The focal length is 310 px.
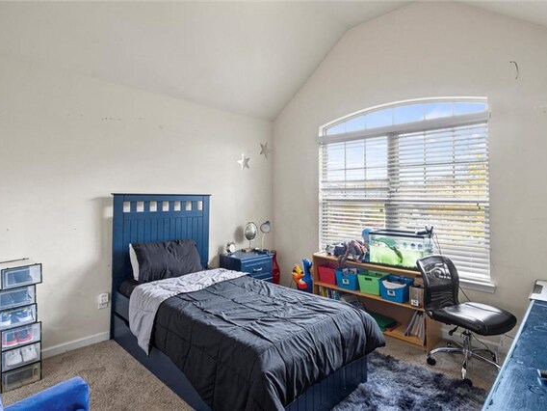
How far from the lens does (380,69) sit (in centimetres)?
339

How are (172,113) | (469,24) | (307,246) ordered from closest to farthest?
(469,24), (172,113), (307,246)

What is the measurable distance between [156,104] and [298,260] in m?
2.63

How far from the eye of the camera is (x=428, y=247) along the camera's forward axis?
9.77 ft

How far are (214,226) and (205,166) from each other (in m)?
0.76

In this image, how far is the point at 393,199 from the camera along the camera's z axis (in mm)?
3381

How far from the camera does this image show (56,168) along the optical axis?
2.68 metres

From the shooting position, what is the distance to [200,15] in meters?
2.74

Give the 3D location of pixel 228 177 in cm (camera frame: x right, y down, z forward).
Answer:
(-60, -38, 404)

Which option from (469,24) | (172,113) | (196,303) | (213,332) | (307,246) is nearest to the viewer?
(213,332)

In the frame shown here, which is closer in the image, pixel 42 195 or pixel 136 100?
pixel 42 195

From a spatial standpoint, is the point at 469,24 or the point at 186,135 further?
the point at 186,135

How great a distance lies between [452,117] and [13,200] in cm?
394

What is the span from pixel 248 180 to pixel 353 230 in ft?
5.13

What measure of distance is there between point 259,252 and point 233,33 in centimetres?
254

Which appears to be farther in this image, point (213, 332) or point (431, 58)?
point (431, 58)

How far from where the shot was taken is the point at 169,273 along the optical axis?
9.74 ft

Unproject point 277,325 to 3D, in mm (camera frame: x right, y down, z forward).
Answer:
(26, 754, 1919)

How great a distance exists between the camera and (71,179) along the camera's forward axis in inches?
109

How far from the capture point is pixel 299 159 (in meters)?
4.20

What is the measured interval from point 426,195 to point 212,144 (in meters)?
2.54

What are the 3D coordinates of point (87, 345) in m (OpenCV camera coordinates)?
(-1.75, 1.31, 2.83)

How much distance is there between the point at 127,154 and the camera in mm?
3115
